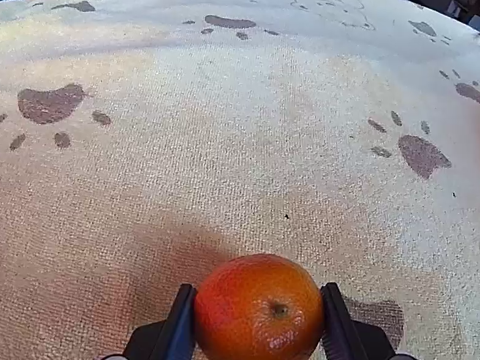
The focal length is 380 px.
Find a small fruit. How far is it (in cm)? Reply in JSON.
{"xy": [260, 305], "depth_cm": 9.8}
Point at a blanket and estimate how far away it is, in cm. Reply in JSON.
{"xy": [175, 109], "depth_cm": 20.7}
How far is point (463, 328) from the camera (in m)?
0.157
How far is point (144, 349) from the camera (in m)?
0.082
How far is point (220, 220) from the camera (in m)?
0.166
